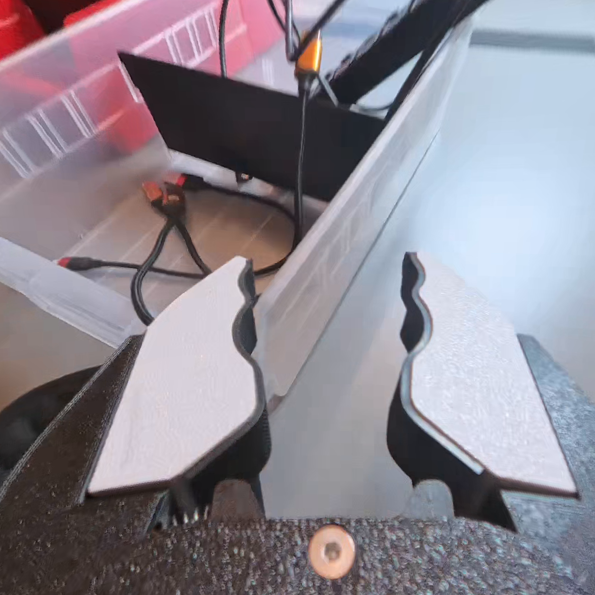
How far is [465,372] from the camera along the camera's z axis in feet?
0.258

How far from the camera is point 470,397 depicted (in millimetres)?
73

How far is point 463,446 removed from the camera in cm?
6.5

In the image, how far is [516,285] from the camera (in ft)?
0.722

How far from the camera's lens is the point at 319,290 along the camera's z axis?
6.74 inches

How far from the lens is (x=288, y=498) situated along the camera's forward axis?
17.5 centimetres

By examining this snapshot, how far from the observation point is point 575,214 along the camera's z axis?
24.5 centimetres

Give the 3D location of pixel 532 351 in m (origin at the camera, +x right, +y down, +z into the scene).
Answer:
(0.054, 0.012, 0.082)

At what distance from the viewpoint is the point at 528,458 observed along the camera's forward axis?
0.062 meters

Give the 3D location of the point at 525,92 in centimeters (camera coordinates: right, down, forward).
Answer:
(21.6, -19.3, 33.1)

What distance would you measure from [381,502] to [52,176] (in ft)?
0.865

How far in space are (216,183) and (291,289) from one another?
198mm

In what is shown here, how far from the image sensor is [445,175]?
0.279 meters

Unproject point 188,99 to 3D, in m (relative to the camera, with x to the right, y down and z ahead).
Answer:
(-0.066, -0.125, 0.243)

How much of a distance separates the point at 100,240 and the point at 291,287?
20.1cm
